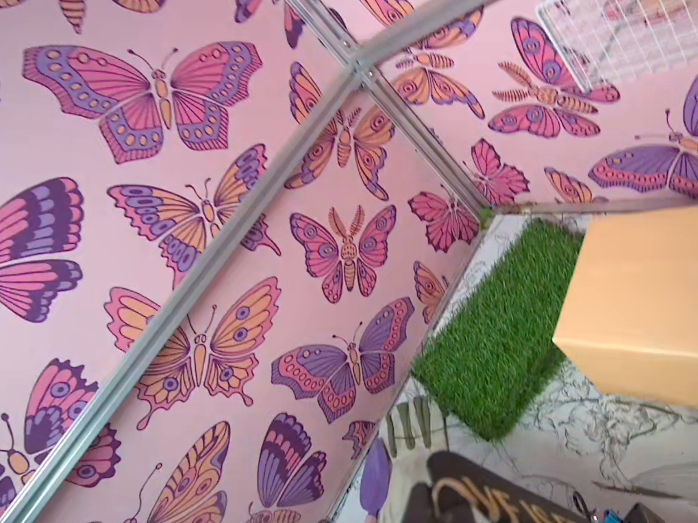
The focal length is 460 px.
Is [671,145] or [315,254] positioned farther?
[315,254]

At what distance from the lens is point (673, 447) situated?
448mm

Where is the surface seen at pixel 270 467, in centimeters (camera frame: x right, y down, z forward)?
(-12.4, 32.7, 83.7)

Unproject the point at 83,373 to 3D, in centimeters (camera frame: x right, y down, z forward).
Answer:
(-35.2, 14.2, 71.8)

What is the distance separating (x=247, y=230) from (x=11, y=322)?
0.306 meters

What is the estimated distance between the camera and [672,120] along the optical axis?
1.726 ft

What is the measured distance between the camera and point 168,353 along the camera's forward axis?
759 millimetres

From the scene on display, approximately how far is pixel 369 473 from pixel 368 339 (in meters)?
0.225

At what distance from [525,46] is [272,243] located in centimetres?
49.2

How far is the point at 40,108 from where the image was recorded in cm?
68.5

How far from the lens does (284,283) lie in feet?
2.719

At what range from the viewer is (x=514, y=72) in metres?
0.644

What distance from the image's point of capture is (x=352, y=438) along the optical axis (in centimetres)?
90.5

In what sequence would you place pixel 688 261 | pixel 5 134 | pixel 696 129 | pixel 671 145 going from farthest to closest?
pixel 5 134
pixel 671 145
pixel 696 129
pixel 688 261

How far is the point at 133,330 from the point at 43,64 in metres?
0.350

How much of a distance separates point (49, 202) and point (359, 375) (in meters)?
0.540

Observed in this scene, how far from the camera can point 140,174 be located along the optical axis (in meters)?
0.734

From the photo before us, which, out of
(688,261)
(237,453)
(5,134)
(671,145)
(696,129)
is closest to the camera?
(688,261)

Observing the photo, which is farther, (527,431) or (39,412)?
(39,412)

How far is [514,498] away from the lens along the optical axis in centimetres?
12.9

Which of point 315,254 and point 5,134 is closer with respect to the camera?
point 5,134

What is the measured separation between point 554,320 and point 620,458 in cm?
19.0

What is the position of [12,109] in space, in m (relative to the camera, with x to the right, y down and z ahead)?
(-0.416, -0.182, 0.674)
